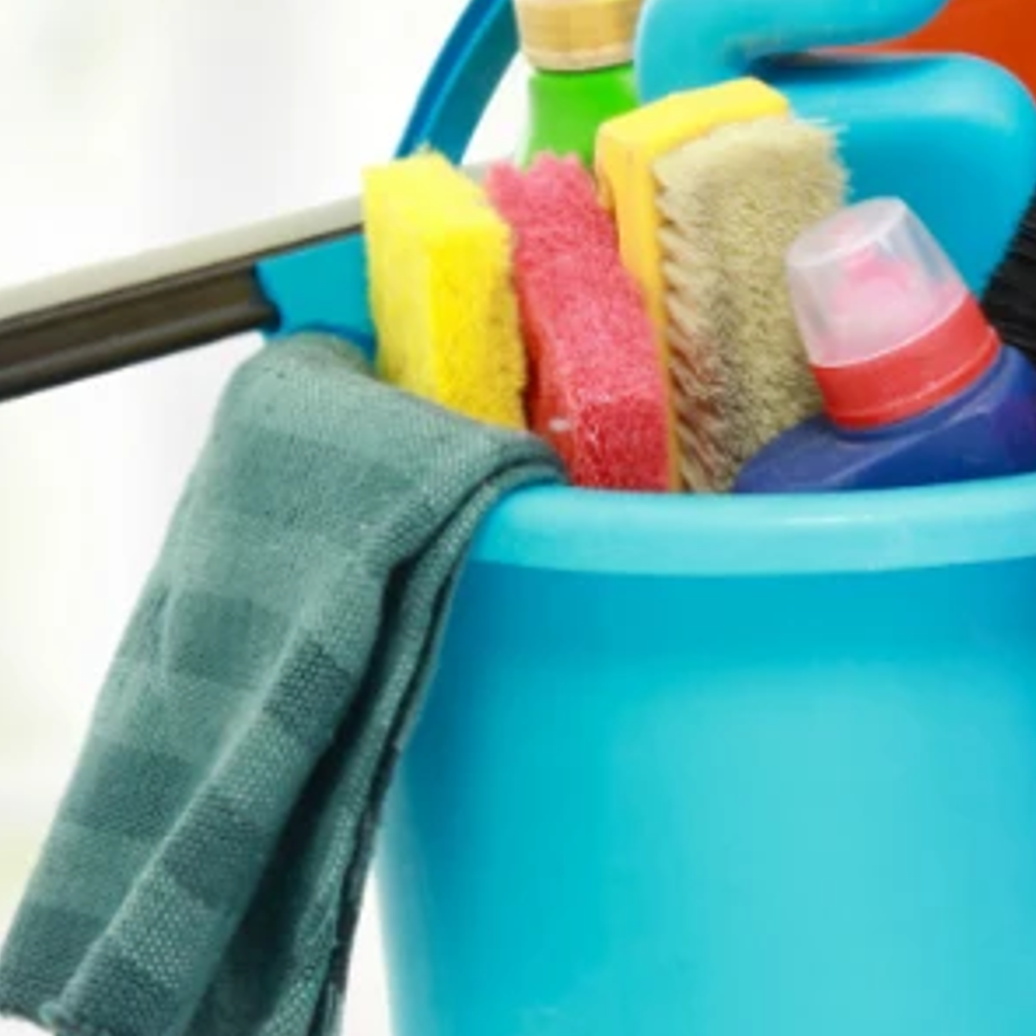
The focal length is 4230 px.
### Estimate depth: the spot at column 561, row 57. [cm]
Roughly 116.6 cm

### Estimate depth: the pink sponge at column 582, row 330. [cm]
Roughly 105.1 cm

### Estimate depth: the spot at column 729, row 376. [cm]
Roughly 106.5 cm

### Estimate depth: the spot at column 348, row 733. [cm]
Roughly 103.7 cm

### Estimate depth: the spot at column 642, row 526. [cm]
Roughly 99.9 cm

